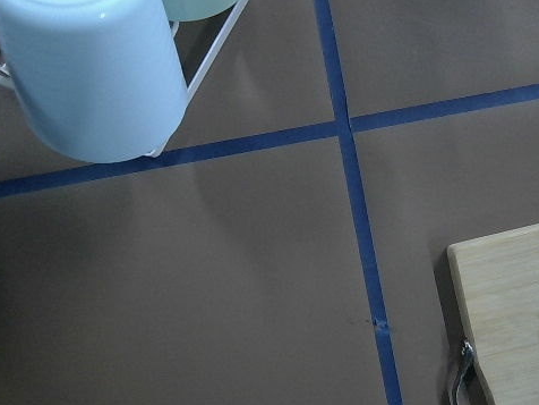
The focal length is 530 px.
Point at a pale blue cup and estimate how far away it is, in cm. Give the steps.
Location: (76, 11)
Edge pixels: (9, 65), (167, 19)
Size in pixels = √((167 − 9)² + (65 − 19)²) = 165 px
Real size ≈ 6.2 cm
Depth = focal length × real size ÷ size in pixels = 530 × 6.2 ÷ 165 = 19.9 cm
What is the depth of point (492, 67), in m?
0.349
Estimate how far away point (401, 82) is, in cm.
34.7
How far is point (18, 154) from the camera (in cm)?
33.6
